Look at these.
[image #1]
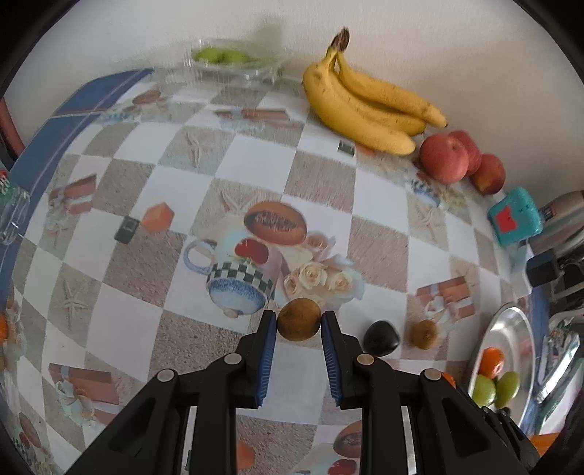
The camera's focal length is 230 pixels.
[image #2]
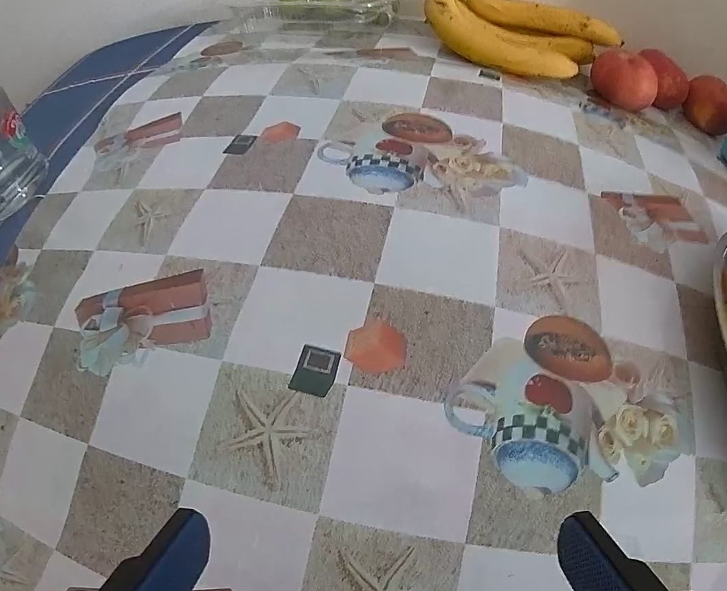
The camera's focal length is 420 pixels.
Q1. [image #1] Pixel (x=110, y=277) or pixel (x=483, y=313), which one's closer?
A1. pixel (x=110, y=277)

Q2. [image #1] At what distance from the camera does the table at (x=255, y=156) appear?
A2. approx. 0.202 m

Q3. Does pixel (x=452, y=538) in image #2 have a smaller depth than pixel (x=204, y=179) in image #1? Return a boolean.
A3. true

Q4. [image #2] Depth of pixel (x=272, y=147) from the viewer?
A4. approx. 0.301 m

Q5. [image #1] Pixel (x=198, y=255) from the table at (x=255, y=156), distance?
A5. approx. 0.111 m

